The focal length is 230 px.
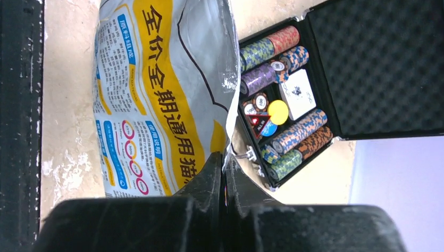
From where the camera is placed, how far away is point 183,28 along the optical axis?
126mm

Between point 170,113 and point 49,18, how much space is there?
287mm

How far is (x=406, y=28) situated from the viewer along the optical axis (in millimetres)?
375

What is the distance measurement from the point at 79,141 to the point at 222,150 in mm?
299

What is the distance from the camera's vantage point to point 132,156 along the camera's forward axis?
20.9 centimetres

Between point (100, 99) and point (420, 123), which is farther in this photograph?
point (420, 123)

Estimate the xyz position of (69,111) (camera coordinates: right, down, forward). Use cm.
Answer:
(-22.1, -2.2, 33.5)

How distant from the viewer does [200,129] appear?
14.6 centimetres

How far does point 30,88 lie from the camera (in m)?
0.311

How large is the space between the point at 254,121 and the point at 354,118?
0.234m

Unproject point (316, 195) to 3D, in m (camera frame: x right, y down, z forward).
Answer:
(0.243, 0.179, 0.584)

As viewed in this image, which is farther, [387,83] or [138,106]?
[387,83]

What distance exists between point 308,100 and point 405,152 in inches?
11.73

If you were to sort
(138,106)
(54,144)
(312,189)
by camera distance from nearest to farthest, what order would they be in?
1. (138,106)
2. (54,144)
3. (312,189)

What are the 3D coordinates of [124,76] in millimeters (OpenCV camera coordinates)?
(-75, -38, 179)

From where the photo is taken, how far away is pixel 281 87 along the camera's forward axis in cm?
46.8

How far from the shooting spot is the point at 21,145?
1.025ft

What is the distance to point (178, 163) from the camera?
0.574 ft

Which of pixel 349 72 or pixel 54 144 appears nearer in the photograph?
pixel 54 144

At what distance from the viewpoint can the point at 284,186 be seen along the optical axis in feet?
1.746

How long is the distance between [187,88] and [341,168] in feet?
1.994

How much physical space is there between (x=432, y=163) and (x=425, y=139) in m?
0.056

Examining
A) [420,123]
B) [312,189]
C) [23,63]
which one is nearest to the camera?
[23,63]
